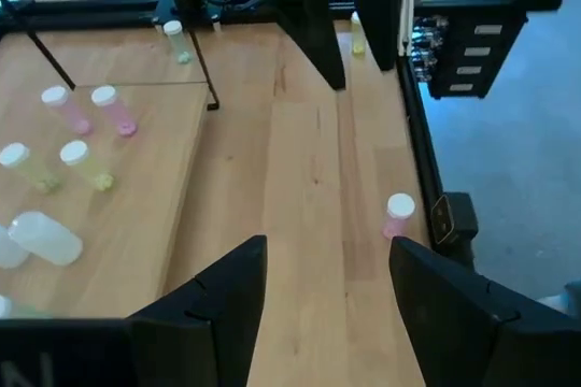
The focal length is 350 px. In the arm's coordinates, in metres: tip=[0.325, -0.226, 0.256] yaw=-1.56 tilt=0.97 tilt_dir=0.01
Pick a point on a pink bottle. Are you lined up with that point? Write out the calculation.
Pink bottle: pixel (103, 97)
Spot straight below the gripper: (312, 381)
Gap right in the picture ≈ -0.230 m
Gap up in the picture ≈ 0.270 m
Picture right, in the arm's axes = (cos(yaw), sin(yaw)) = (cos(-1.56), sin(-1.56)) = (0.011, -1.000)
Picture up, in the arm's axes = (-sin(yaw), cos(yaw)) = (1.000, 0.011)
Move = gap right * picture right + gap up * picture up = -0.230 * (0.011, -1.000) + 0.270 * (1.000, 0.011) = (0.267, 0.233) m
New position = tip + move = (0.325, -0.226) + (0.267, 0.233) = (0.592, 0.007) m
Length of the move = sqrt(0.267^2 + 0.233^2) = 0.354 m
Lined up (within 0.02 m)? 0.354 >= 0.02, so no
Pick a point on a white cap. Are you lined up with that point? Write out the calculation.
White cap: pixel (15, 152)
Spot straight below the gripper: (312, 381)
Gap right in the picture ≈ -0.300 m
Gap up in the picture ≈ 0.195 m
Picture right, in the arm's axes = (cos(yaw), sin(yaw)) = (cos(-1.56), sin(-1.56)) = (0.011, -1.000)
Picture up, in the arm's axes = (-sin(yaw), cos(yaw)) = (1.000, 0.011)
Move = gap right * picture right + gap up * picture up = -0.300 * (0.011, -1.000) + 0.195 * (1.000, 0.011) = (0.192, 0.302) m
New position = tip + move = (0.325, -0.226) + (0.192, 0.302) = (0.517, 0.076) m
Length of the move = sqrt(0.192^2 + 0.302^2) = 0.358 m
Lined up (within 0.02 m)? 0.358 >= 0.02, so no
